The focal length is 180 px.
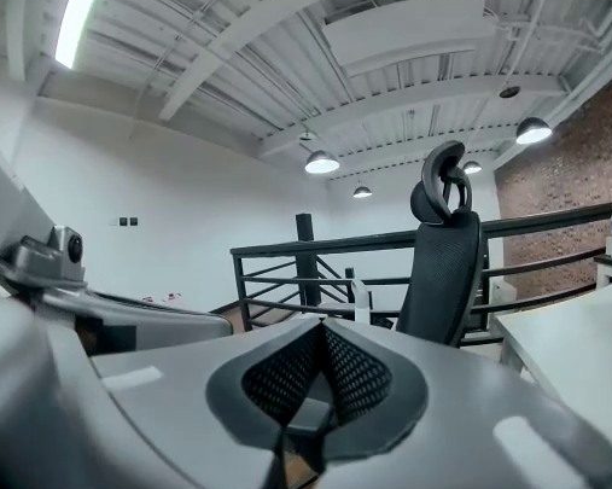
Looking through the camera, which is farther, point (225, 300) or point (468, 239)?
point (225, 300)

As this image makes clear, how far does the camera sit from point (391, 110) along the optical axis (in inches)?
82.49

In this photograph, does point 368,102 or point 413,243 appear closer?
point 413,243

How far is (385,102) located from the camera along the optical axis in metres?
2.079

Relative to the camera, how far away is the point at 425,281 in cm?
39.5

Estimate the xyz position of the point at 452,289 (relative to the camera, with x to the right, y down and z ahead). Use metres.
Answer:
(0.212, 0.070, 0.217)

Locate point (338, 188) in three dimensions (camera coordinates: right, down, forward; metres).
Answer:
(1.107, -1.916, 6.008)

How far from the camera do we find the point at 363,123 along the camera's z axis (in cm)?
296.3

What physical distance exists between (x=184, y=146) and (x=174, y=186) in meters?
0.599

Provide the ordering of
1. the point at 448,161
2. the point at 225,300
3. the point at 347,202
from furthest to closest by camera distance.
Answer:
the point at 347,202, the point at 225,300, the point at 448,161

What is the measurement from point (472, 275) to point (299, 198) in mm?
4427

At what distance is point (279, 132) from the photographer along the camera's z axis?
10.008 feet

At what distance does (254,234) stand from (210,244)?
85.1 centimetres

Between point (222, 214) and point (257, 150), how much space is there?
152.9 cm

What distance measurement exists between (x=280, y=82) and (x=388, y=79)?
59.11 inches

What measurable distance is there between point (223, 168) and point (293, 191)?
1846 millimetres

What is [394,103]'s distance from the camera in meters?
2.019

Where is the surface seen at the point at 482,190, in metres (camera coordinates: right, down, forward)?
(5.149, -1.525, 3.781)

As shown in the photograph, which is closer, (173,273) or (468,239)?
(468,239)

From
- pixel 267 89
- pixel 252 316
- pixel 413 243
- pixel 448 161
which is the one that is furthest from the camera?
pixel 267 89

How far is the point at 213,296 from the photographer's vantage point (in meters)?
2.524

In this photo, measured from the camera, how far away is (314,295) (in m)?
2.206

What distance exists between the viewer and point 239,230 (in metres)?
2.972
